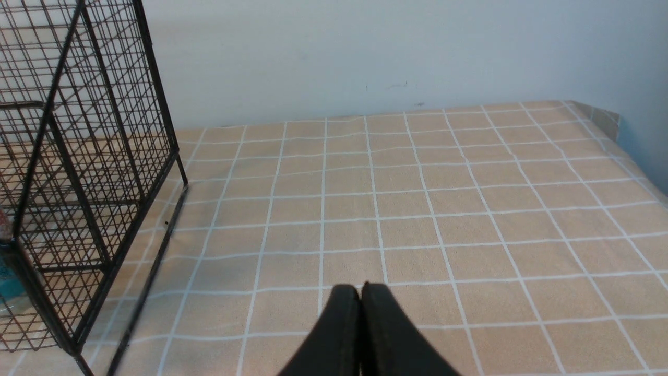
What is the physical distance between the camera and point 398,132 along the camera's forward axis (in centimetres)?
56.0

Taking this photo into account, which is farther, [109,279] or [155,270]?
[155,270]

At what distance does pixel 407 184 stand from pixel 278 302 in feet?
0.614

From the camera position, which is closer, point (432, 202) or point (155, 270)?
point (155, 270)

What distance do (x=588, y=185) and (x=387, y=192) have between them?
19.2cm

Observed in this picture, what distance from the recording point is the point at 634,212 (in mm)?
418

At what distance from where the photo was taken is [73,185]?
0.911 ft

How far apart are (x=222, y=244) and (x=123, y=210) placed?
11.2 cm

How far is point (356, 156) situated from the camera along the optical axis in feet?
1.691

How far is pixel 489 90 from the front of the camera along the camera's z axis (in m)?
0.595

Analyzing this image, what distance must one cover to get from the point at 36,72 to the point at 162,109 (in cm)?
22.2

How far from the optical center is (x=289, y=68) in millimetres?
557

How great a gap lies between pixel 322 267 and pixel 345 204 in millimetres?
87

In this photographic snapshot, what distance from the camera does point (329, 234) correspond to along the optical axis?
405 mm

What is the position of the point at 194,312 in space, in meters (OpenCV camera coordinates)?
(-0.106, 0.082, 0.337)

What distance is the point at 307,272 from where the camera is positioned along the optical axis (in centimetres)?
36.7

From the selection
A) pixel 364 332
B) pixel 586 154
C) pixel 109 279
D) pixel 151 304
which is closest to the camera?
pixel 364 332

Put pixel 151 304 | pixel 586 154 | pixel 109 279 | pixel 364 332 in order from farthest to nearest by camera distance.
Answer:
pixel 586 154, pixel 151 304, pixel 109 279, pixel 364 332

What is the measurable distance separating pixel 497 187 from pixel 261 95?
0.974 feet

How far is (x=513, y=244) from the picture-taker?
38.8 cm

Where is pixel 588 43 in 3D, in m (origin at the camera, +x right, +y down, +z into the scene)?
(0.292, -0.183, 0.567)

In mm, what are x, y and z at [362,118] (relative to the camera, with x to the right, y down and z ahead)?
(23, -99, 596)

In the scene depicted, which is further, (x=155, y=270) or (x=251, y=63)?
(x=251, y=63)
